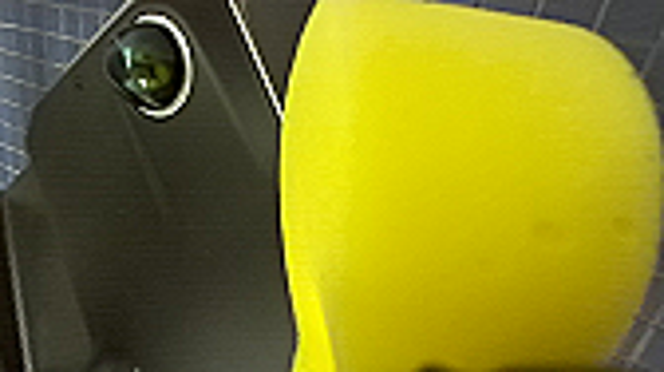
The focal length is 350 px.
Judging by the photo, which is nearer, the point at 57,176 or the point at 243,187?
the point at 243,187

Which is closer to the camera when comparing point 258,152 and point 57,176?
point 258,152

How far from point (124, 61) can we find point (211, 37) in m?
0.046

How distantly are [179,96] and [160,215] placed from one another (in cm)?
7.1

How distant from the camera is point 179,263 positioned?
0.201 metres

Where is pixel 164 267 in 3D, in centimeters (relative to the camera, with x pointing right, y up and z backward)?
(-9.6, -4.7, -20.8)

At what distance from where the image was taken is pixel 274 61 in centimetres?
16.3

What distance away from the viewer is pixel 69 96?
0.749 ft

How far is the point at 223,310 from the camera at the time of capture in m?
0.192

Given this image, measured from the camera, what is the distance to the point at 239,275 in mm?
183

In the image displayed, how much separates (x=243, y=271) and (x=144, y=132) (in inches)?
3.85

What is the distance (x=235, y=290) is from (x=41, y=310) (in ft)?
0.999

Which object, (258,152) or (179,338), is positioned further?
(179,338)

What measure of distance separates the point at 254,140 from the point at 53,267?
0.995ft

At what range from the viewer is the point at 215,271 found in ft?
0.623

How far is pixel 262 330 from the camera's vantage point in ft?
0.597

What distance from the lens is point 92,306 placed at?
0.820 ft

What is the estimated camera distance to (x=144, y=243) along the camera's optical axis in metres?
0.213

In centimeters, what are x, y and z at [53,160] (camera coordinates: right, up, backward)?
(-19.4, 2.1, -24.6)

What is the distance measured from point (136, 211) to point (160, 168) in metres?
0.037

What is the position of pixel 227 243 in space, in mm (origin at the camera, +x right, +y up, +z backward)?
(-50, -29, -183)
